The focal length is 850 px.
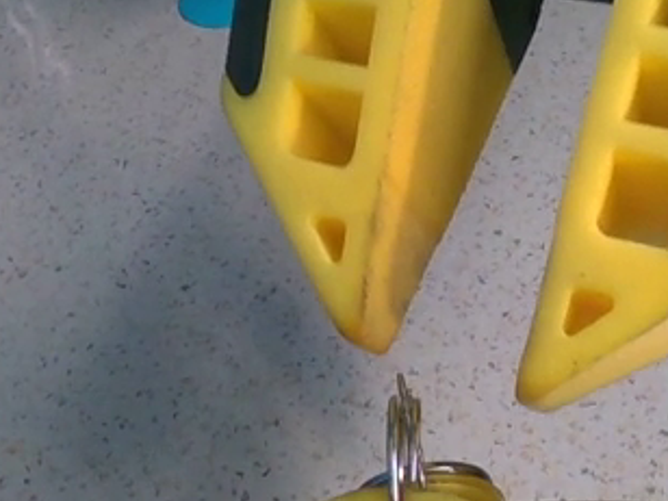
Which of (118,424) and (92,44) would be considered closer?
(118,424)

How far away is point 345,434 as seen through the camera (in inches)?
12.80

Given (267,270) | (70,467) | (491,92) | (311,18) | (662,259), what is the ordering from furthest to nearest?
1. (267,270)
2. (70,467)
3. (491,92)
4. (311,18)
5. (662,259)

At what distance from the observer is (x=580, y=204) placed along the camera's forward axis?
0.306ft

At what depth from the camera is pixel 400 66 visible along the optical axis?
0.103 metres

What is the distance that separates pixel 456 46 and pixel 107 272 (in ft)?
1.029

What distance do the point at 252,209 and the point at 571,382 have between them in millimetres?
329

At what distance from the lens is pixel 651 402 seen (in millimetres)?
311

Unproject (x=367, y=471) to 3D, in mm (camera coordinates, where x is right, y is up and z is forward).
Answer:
(13, -81, 313)

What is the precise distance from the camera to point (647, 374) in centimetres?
31.8

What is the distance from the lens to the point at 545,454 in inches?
12.01

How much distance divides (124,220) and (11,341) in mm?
80

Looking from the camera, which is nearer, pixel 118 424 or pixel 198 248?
pixel 118 424

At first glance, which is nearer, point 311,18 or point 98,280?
point 311,18

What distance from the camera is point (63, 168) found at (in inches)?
18.22

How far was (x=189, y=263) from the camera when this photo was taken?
39.9 cm

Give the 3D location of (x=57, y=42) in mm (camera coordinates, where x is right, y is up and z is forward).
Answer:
(-177, 134, 550)

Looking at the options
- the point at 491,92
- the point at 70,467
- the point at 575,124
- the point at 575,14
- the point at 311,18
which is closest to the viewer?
the point at 311,18

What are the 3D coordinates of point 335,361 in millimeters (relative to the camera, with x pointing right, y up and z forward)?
(1, -45, 349)

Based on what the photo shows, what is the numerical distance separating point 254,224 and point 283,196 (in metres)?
0.301

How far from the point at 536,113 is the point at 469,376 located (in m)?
0.164

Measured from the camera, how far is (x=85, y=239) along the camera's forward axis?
422 mm

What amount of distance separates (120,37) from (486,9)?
45.6 cm
